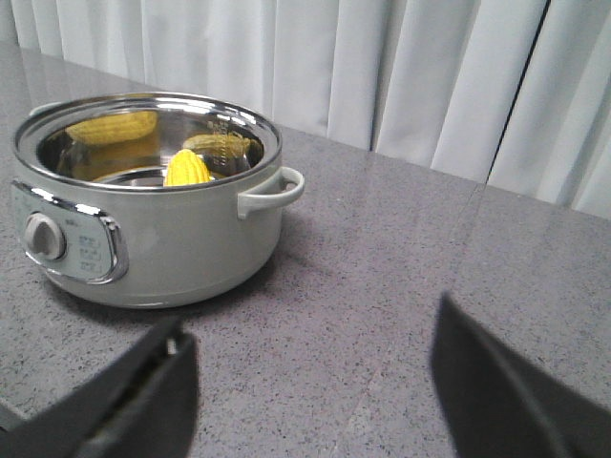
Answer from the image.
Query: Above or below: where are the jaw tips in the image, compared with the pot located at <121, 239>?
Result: below
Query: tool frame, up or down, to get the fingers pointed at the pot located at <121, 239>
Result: down
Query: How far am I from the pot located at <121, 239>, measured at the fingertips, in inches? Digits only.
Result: 11.2
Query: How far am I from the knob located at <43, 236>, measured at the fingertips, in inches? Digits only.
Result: 12.7
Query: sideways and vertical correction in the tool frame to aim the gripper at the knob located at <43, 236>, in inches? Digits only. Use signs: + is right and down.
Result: (-8.1, 2.8)
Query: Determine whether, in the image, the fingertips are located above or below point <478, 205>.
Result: below
